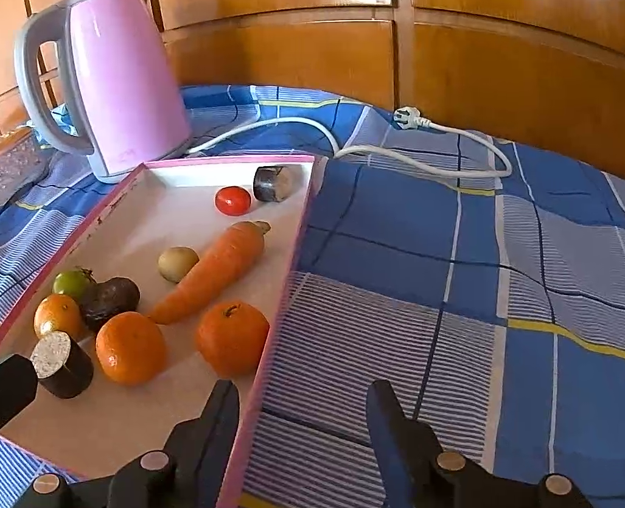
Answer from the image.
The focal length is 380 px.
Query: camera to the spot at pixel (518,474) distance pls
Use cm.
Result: 13.8 cm
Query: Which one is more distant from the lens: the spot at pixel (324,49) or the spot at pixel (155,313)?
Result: the spot at pixel (324,49)
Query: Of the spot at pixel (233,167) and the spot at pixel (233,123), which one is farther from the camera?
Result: the spot at pixel (233,123)
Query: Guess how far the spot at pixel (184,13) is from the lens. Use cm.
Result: 48.0 cm
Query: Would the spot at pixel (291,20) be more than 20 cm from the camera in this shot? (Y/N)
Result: Y
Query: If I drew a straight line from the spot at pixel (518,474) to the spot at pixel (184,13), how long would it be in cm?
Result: 66.9 cm
